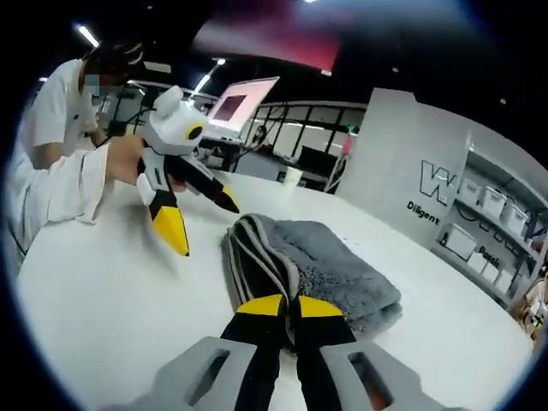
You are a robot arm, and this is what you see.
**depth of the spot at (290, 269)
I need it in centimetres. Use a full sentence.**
The z-distance from the camera to the spot at (290, 269) is 12.6cm.

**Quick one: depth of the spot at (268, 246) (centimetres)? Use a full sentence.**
The range from the camera to the spot at (268, 246) is 15.9cm.

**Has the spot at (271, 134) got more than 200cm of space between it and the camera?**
yep

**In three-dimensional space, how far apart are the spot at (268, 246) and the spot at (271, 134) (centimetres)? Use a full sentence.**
The estimated distance from the spot at (271, 134) to the spot at (268, 246) is 565.2cm.

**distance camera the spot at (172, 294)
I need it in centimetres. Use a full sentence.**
The z-distance from the camera to the spot at (172, 294) is 12.9cm.

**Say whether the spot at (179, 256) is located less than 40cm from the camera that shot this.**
yep

